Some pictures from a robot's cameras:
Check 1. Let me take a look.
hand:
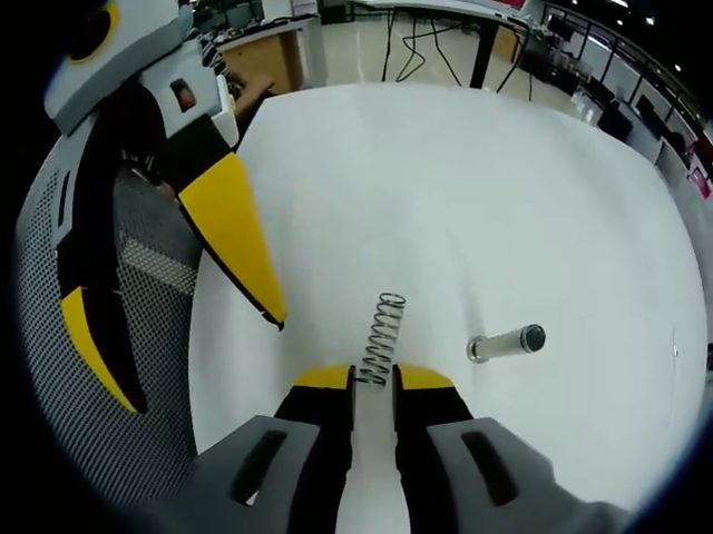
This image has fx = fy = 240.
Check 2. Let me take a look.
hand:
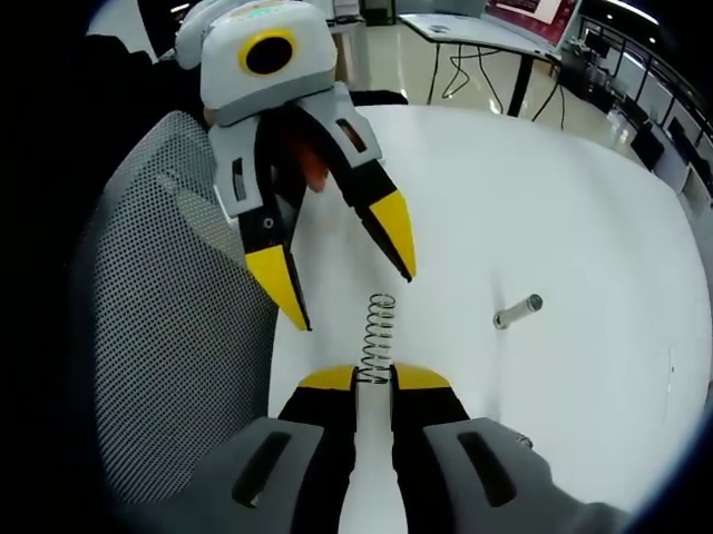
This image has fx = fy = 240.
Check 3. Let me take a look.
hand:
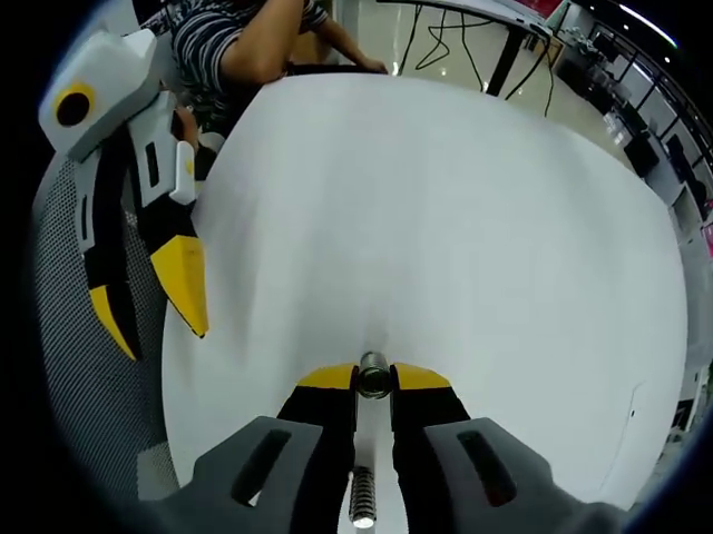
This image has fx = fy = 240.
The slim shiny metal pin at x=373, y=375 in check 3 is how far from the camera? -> 10.6 centimetres
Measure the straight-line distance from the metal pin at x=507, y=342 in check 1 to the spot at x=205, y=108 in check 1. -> 14.6 centimetres
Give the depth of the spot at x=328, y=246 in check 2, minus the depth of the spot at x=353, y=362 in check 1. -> 9.9 centimetres
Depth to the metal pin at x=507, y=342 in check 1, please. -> 8.5 centimetres
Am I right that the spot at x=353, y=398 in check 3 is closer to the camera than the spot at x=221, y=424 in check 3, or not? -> Yes
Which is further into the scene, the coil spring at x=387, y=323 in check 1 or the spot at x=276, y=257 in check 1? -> The spot at x=276, y=257 in check 1
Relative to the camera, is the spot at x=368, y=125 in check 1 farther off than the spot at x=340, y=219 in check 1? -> Yes
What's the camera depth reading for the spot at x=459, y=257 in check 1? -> 15.0 centimetres
